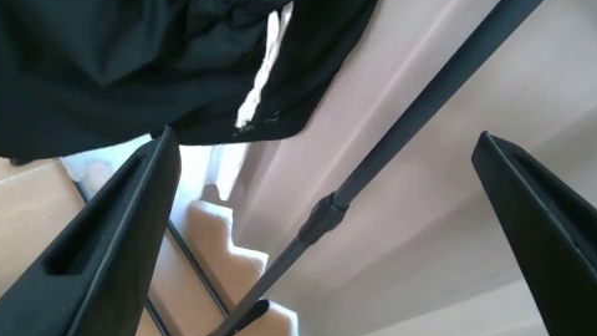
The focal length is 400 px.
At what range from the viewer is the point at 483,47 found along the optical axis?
0.789ft

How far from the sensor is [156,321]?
1.061 meters

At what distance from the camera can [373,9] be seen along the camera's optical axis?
1.725 feet

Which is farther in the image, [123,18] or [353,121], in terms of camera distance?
[353,121]

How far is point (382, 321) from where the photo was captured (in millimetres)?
804

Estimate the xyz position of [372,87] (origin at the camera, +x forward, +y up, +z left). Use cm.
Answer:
(64.1, 12.8, -11.9)

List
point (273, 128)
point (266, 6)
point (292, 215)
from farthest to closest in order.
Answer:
point (292, 215) > point (273, 128) > point (266, 6)

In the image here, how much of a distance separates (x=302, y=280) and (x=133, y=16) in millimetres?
788

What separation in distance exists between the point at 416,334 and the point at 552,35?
0.558 m

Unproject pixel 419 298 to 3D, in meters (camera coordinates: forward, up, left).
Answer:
(0.691, -0.224, -0.209)

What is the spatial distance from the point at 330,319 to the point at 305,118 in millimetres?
556

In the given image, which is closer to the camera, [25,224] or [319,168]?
[319,168]

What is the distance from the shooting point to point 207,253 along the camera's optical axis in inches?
47.48

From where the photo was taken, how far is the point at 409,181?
1.948ft

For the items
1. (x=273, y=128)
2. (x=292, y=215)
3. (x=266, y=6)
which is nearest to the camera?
(x=266, y=6)

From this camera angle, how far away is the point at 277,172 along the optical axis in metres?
0.901

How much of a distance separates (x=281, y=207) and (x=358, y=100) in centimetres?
41.7

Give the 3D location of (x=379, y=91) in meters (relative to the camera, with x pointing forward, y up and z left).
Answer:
(0.639, 0.122, -0.130)

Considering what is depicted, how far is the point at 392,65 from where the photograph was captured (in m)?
0.597

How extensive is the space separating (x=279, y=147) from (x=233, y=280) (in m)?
0.541

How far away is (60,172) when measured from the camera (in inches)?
47.98

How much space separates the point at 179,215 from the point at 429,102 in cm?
107.9
